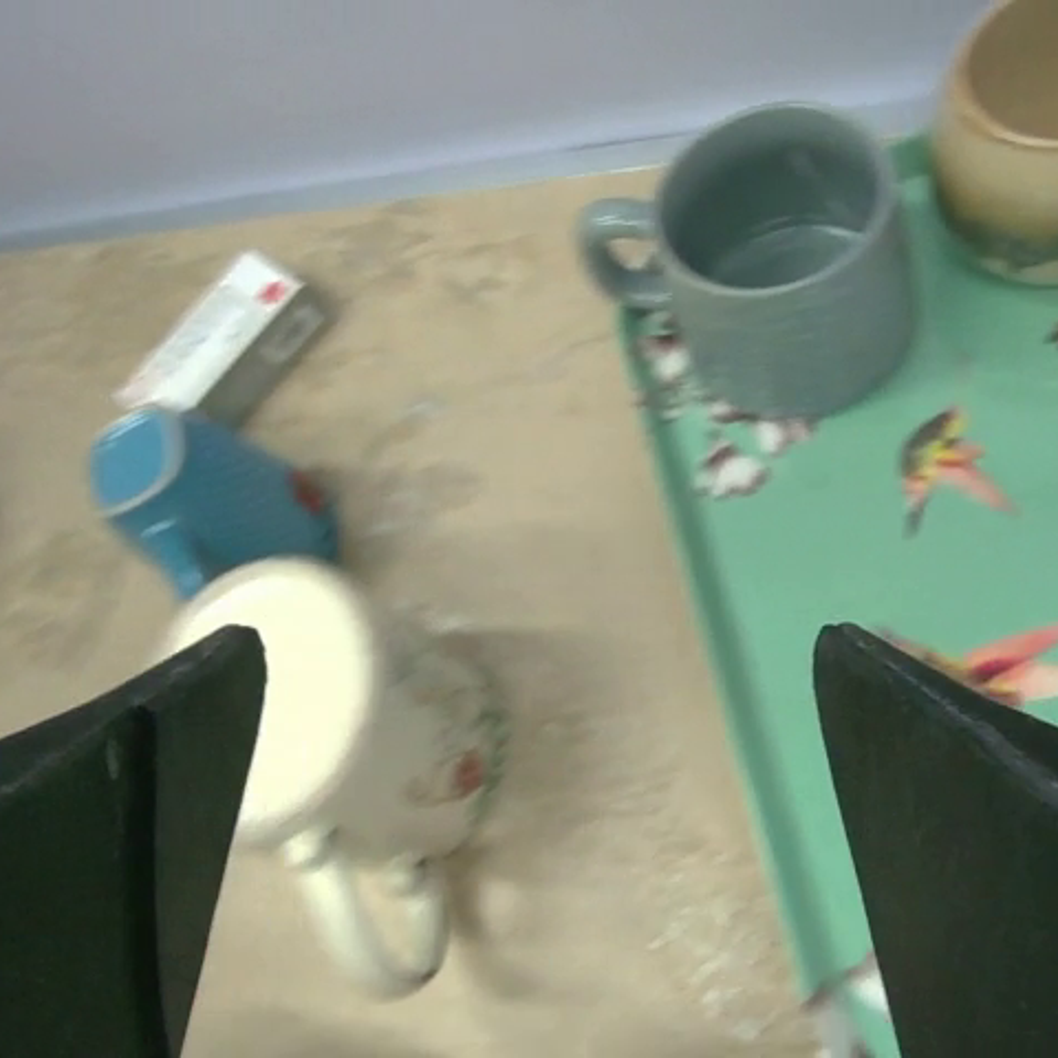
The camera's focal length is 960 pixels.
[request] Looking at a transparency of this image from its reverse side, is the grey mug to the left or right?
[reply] Left.
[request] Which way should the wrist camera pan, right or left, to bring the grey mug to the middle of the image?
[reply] Right.
